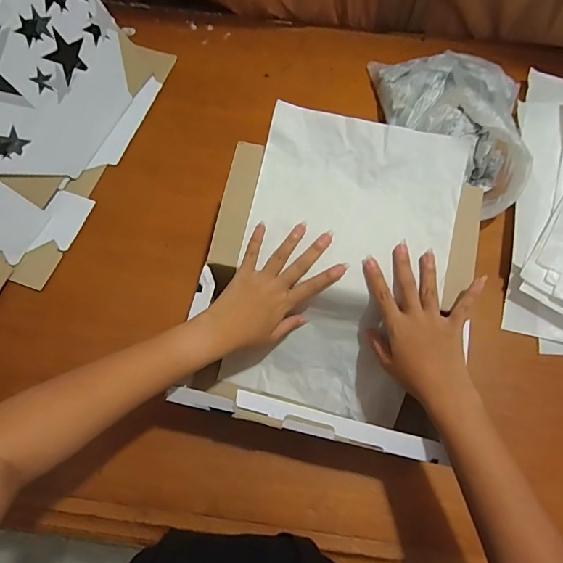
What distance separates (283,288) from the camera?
41.8cm

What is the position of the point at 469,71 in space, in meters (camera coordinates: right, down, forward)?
(0.259, -0.290, 0.566)

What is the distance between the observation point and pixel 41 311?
51.8cm

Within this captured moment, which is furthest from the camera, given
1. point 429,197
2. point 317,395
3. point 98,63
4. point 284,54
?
point 284,54

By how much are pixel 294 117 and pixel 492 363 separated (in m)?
0.389

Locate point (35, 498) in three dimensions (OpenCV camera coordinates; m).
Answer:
(-0.274, 0.242, 0.457)

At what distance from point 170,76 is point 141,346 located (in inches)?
18.81

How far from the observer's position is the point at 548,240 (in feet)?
1.680

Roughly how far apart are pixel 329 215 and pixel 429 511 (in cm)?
34.5

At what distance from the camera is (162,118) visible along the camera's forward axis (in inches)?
23.86

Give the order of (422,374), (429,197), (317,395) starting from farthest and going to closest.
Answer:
(317,395)
(429,197)
(422,374)

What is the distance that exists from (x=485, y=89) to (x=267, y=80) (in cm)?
31.1

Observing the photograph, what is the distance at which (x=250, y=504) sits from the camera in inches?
17.73

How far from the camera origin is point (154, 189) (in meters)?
0.575

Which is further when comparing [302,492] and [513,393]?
[513,393]

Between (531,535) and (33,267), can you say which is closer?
(531,535)

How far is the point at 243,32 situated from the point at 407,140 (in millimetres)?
399

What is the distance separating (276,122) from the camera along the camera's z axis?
1.441 ft

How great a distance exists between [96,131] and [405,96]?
1.441 ft

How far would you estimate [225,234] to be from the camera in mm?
438

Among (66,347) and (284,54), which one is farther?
(284,54)

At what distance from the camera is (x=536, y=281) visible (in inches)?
19.46

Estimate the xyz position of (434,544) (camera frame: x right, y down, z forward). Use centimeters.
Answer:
(16.7, 28.7, 44.7)
